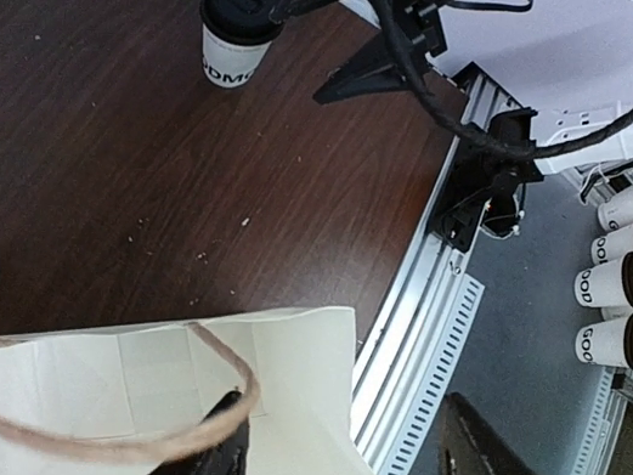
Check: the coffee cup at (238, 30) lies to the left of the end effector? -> Yes
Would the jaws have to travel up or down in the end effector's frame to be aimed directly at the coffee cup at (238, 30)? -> Up
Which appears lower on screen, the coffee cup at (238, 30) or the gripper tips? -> The gripper tips
